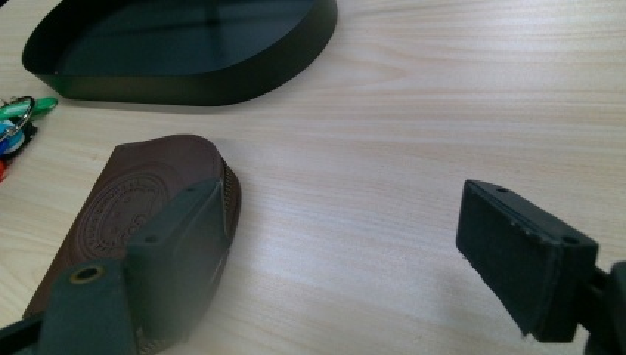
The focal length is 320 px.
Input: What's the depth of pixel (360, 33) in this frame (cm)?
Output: 22.1
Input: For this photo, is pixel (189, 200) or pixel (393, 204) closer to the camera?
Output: pixel (189, 200)
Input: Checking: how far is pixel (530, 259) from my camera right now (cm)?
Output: 6.8
